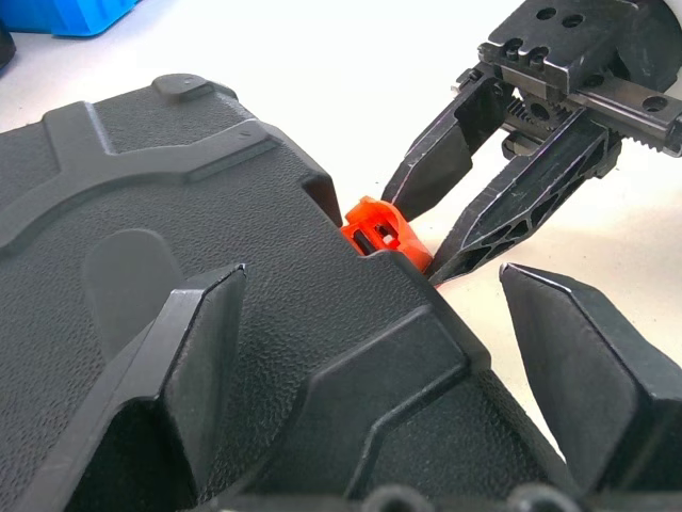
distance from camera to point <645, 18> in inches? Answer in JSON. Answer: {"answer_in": 5.0}
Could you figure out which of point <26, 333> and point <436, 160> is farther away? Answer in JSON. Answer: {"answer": "point <436, 160>"}
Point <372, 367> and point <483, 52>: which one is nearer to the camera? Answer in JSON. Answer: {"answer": "point <372, 367>"}
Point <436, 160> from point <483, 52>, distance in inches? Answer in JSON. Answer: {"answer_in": 1.6}
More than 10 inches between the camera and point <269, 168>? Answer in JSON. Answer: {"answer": false}
